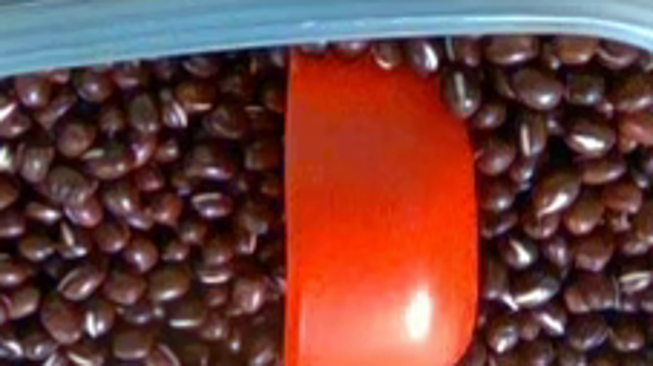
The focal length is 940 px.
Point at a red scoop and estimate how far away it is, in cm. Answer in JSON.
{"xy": [378, 252], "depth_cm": 13.4}
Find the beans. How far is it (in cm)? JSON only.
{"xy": [27, 278], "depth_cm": 15.2}
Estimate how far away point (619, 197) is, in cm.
14.8
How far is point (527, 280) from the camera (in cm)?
15.4
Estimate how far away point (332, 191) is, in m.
0.135
